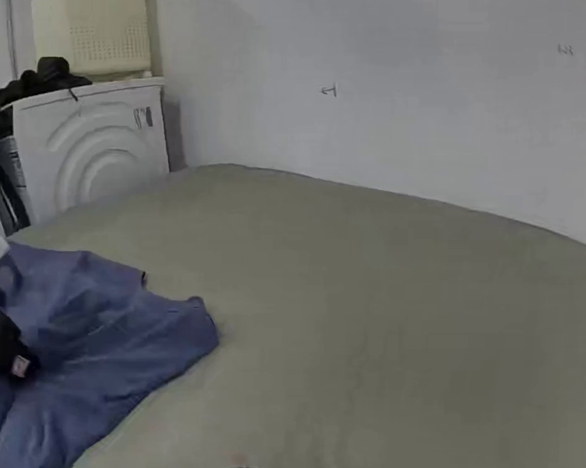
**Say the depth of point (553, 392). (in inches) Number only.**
10.9

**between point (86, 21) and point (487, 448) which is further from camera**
point (86, 21)

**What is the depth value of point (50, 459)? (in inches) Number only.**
7.6

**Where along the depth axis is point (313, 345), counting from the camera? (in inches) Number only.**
13.6

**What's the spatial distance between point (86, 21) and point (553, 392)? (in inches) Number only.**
58.0

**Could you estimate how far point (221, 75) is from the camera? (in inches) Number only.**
47.5

